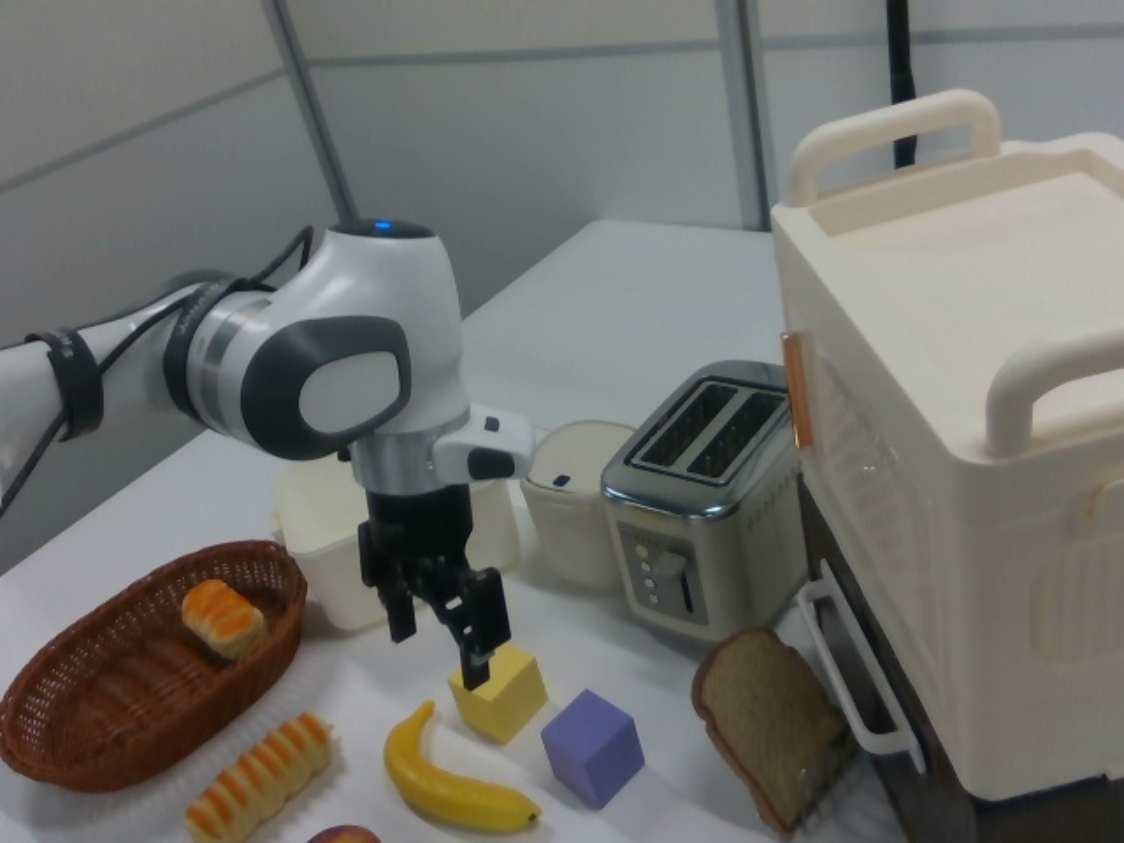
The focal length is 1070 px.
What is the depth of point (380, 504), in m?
0.745
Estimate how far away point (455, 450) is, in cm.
72.0
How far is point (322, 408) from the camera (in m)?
0.629
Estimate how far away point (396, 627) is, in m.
0.854
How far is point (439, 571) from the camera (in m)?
0.769
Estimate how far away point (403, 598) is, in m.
0.852
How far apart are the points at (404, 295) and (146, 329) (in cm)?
16.6
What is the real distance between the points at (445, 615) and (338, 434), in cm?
19.4
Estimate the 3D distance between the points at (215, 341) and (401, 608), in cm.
30.1
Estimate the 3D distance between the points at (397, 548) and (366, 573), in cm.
11.0
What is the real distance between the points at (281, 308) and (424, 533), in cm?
19.6
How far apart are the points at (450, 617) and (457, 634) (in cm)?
1.5
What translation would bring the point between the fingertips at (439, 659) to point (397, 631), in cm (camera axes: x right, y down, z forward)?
-3.6, -1.8, 2.0
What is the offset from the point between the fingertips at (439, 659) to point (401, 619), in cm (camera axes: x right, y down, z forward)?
-3.3, -2.8, 1.9
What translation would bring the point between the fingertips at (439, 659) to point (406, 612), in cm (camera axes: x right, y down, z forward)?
-2.9, -3.3, 2.1
